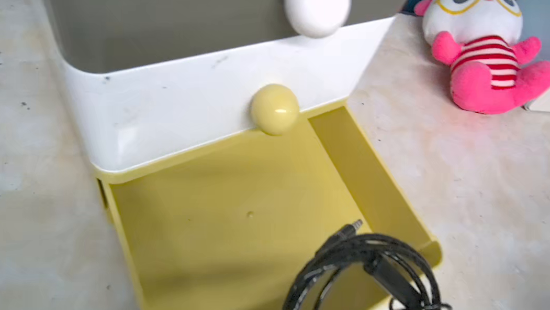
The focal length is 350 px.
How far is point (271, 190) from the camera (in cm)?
30.0
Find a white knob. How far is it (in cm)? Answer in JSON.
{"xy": [319, 0], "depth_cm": 14.3}
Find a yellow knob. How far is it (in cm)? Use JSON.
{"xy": [273, 103], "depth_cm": 19.9}
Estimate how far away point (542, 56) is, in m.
0.436
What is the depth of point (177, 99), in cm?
17.5
